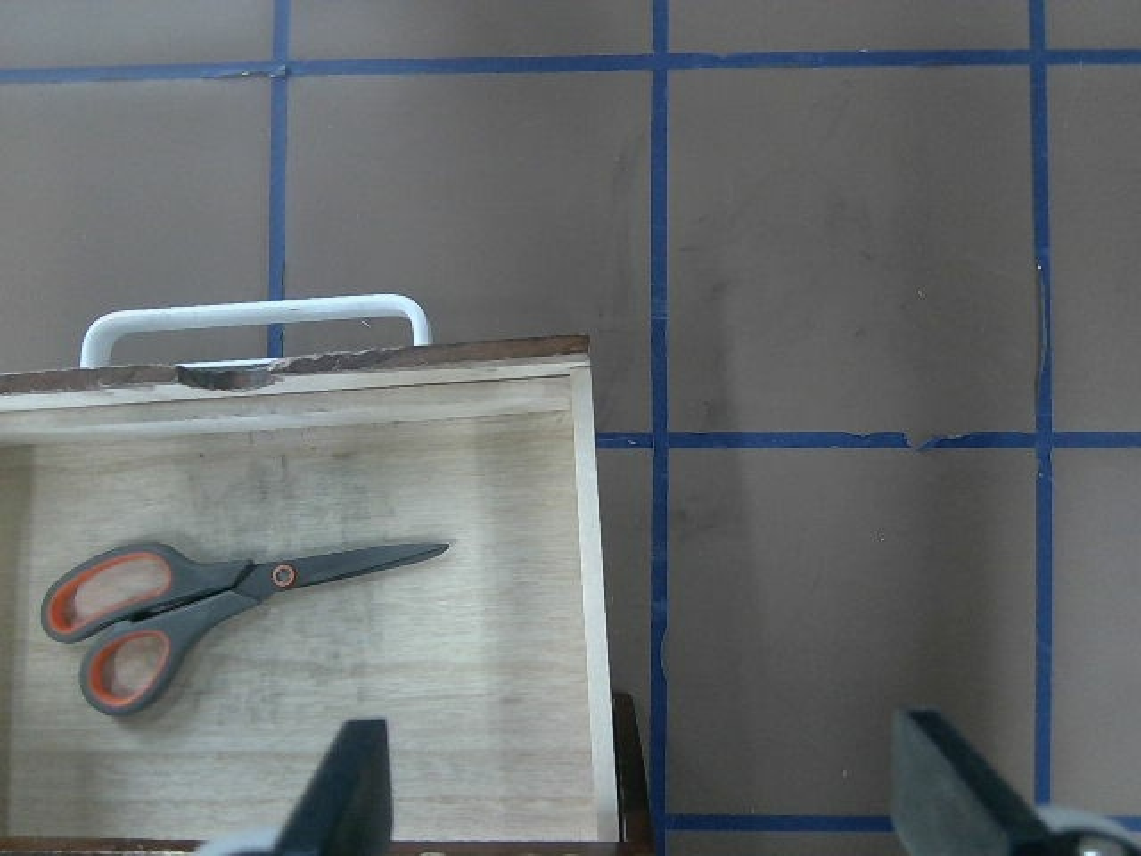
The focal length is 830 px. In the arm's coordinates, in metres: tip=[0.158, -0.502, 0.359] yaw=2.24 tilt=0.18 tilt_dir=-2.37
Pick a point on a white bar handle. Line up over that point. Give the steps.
White bar handle: pixel (116, 325)
Spot straight below the gripper: (611, 565)
Offset right in the image ≈ -0.232 m
Offset up in the image ≈ 0.129 m
Image right, in the arm's axes = (cos(yaw), sin(yaw)) = (cos(2.24), sin(2.24)) = (-0.620, 0.784)
Image up, in the arm's axes = (-sin(yaw), cos(yaw)) = (-0.784, -0.620)
Move = offset right × image right + offset up × image up = -0.232 × (-0.620, 0.784) + 0.129 × (-0.784, -0.620) = (0.043, -0.262) m
New position = tip + move = (0.158, -0.502) + (0.043, -0.262) = (0.201, -0.764) m
Distance to move = √(0.043² + (-0.262)²) = 0.266 m
Lined up before the move (within 0.02 m)? 0.266 ≥ 0.02, so no
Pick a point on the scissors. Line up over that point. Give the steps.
Scissors: pixel (152, 598)
Spot straight below the gripper: (611, 565)
Offset right in the image ≈ -0.221 m
Offset up in the image ≈ 0.000 m
Image right, in the arm's axes = (cos(yaw), sin(yaw)) = (cos(2.24), sin(2.24)) = (-0.620, 0.784)
Image up, in the arm's axes = (-sin(yaw), cos(yaw)) = (-0.784, -0.620)
Move = offset right × image right + offset up × image up = -0.221 × (-0.620, 0.784) + 0.000 × (-0.784, -0.620) = (0.137, -0.173) m
New position = tip + move = (0.158, -0.502) + (0.137, -0.173) = (0.295, -0.675) m
Distance to move = √(0.137² + (-0.173)²) = 0.221 m
Lined up before the move (within 0.02 m)? 0.221 ≥ 0.02, so no
